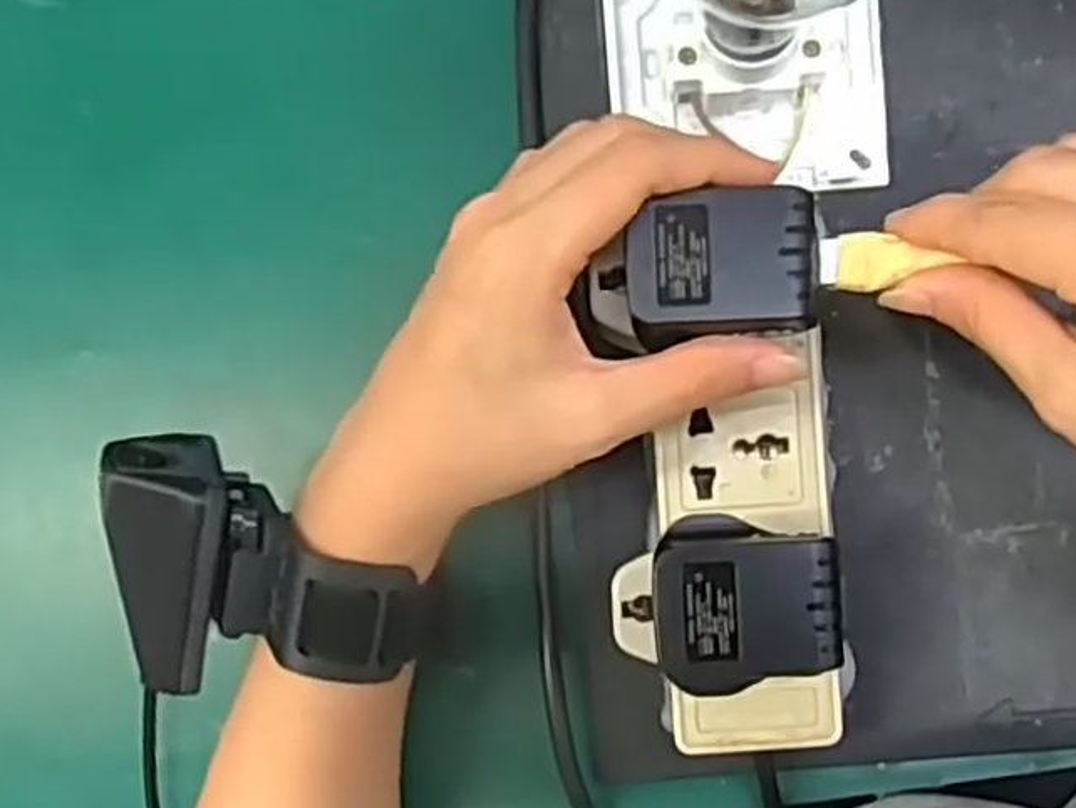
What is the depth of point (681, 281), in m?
0.271
